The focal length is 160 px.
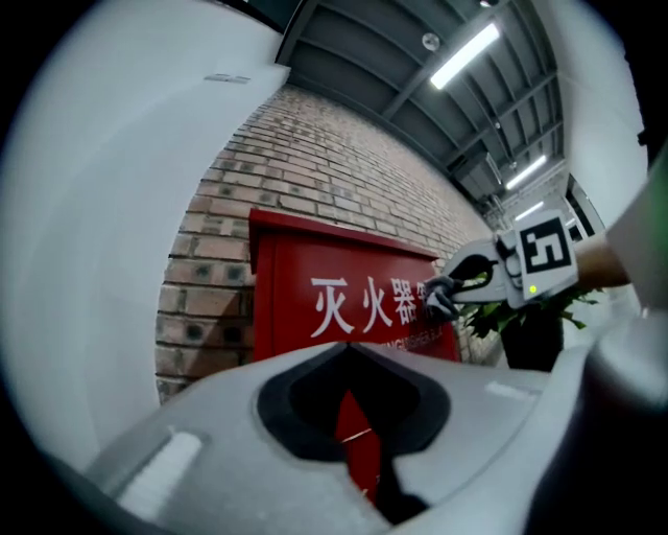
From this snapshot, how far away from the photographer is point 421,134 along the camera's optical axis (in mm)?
1779

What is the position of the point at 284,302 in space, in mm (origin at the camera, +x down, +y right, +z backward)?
(36, -53, -144)

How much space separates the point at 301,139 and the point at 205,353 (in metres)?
0.87

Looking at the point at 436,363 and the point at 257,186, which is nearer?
the point at 436,363

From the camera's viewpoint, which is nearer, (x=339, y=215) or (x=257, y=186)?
(x=257, y=186)

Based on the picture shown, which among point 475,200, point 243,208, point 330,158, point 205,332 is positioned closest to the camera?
point 205,332

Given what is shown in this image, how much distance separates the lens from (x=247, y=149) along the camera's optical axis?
453 millimetres

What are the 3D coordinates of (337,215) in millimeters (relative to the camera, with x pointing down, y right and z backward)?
(-167, -8, -520)

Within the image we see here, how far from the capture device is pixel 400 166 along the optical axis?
1113 millimetres

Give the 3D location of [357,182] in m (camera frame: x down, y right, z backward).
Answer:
(-0.381, 0.081, -0.674)

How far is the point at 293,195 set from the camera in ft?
1.52

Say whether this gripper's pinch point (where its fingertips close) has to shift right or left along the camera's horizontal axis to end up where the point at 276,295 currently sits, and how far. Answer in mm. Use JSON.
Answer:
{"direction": "left", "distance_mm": 69}

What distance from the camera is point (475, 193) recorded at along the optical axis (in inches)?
94.28

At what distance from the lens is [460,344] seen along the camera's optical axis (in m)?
0.58

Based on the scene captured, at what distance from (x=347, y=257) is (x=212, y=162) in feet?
1.80

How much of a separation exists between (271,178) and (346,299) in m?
0.48

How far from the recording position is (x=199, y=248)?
0.926 ft

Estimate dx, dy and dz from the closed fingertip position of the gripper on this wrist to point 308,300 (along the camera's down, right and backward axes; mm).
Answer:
(-18, -40, -46)

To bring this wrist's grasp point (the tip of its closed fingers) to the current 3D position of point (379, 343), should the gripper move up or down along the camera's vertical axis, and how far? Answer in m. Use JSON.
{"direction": "down", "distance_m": 0.039}

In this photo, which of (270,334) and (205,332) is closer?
(270,334)

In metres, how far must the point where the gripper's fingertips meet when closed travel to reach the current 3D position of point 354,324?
0.06

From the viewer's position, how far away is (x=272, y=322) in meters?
0.13

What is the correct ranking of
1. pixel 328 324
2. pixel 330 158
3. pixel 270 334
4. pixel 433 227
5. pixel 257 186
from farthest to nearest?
pixel 433 227 → pixel 330 158 → pixel 257 186 → pixel 328 324 → pixel 270 334

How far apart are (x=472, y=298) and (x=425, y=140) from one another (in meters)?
2.81

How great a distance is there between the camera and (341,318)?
0.540 ft

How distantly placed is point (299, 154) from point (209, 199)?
0.41 m

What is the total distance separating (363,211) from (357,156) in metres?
0.47
